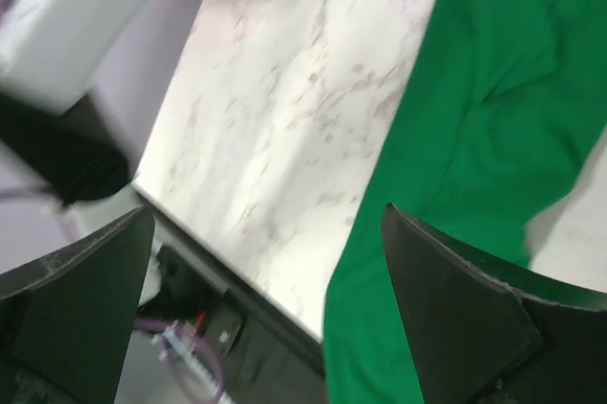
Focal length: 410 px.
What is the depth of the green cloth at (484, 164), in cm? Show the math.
True size: about 16.9 cm
Endpoints: (391, 130), (564, 194)
Size in the image = sqrt((564 - 391)^2 + (194 - 130)^2) = 184 px
Depth = focal length * true size / size in the image = 410 * 16.9 / 184 = 37.7 cm
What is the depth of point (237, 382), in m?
0.52
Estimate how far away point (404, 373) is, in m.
0.40
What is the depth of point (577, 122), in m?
0.34
